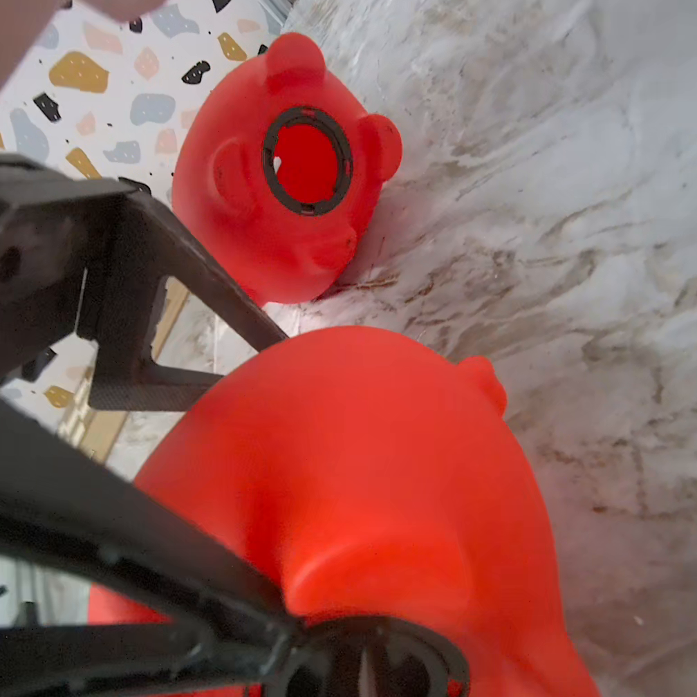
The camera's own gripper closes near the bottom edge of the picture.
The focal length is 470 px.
Prompt: Robot, how far forward along the approach axis is the red piggy bank at <287, 158> from your fingertips, in centimeters? Just the number.
Response: 18

Prompt: How much do I need to move up or down, in my own frame, to center the gripper on the red piggy bank at <287, 158>, in centimeters?
Response: 9 up

Prompt: Looking at the image, how far left or right of the fingertips is the red piggy bank at <287, 158>, in centimeters?
Response: 4 left

